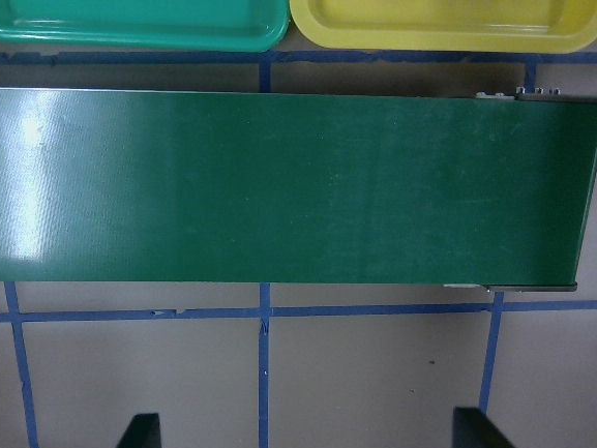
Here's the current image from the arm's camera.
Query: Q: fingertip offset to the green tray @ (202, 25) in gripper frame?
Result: 68mm left / 222mm up / 262mm forward
